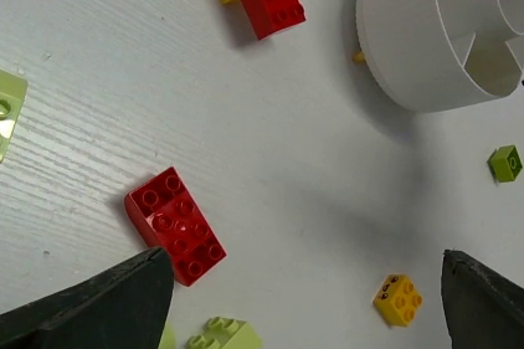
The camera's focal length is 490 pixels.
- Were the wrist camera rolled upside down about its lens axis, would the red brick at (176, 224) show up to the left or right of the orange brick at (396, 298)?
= right
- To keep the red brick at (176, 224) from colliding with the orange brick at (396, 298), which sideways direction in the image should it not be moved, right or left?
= right
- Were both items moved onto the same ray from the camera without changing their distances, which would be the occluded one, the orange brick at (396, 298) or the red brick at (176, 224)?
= the orange brick
